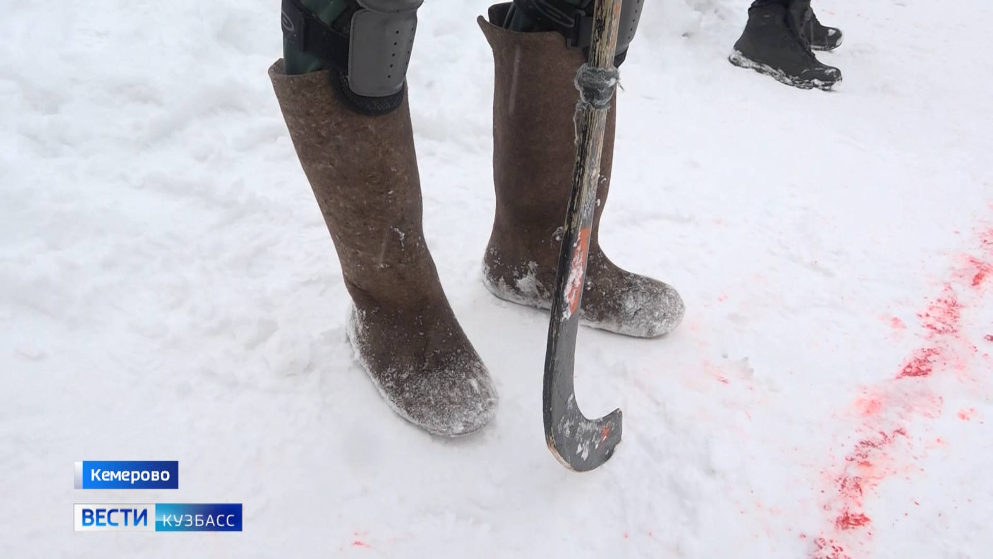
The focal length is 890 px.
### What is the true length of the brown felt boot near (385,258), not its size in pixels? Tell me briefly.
Tip to tip, the brown felt boot near (385,258) measures about 17.3 inches.

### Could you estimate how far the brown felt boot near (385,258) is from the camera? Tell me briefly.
In this image, the depth of the brown felt boot near (385,258) is roughly 39.1 inches.

